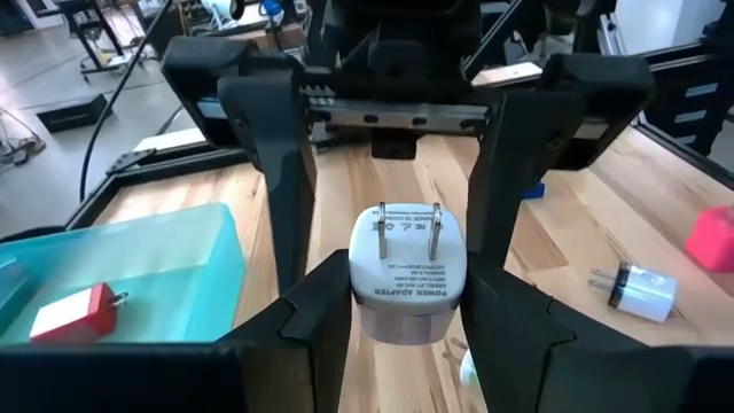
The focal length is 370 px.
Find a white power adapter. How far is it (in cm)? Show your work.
Pixel: (406, 273)
Opposite edges: (407, 203), (407, 344)
Size in pixels = 344 - 203 = 141 px
Physical size ~ 3.8 cm
Depth = focal length * physical size / size in pixels = 370 * 3.8 / 141 = 10.0 cm
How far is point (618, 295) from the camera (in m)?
0.268
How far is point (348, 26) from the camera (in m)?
0.143
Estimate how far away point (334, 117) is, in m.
0.152
